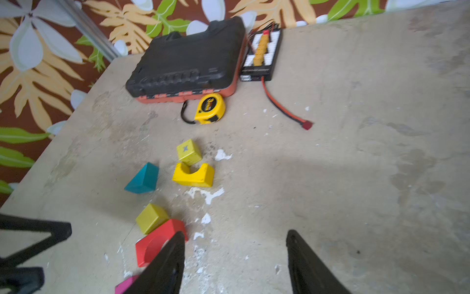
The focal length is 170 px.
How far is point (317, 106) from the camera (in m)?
0.28
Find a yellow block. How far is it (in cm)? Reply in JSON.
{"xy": [201, 179], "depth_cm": 24.5}
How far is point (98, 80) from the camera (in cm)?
58.6
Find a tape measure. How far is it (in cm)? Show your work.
Pixel: (211, 107)
Endpoints: (200, 100), (207, 123)
Size in pixels = √((207 − 200)² + (123 − 100)²) = 24 px
True size ≈ 4.8 cm
Depth = focal length × true size / size in pixels = 170 × 4.8 / 24 = 34.0 cm
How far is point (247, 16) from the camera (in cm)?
43.2
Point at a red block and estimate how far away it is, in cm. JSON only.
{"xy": [149, 246], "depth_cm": 22.5}
